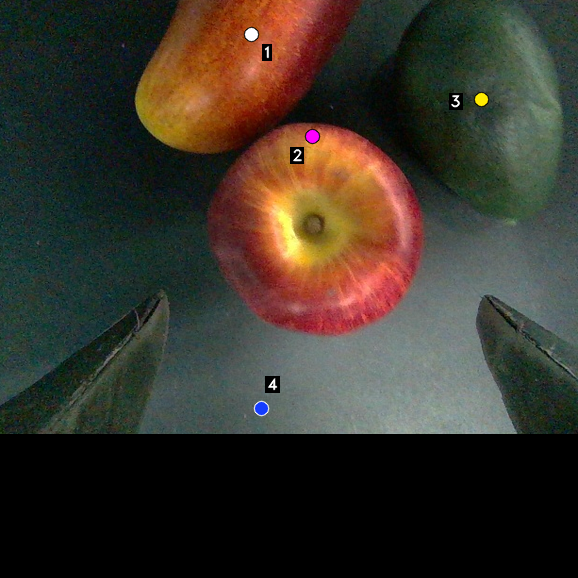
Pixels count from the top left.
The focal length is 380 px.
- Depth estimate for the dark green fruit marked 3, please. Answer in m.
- 0.135 m
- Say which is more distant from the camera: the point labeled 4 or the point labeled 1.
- the point labeled 4
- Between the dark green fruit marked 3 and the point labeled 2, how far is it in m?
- 0.066 m
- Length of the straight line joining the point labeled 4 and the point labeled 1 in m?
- 0.164 m
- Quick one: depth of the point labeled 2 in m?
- 0.121 m
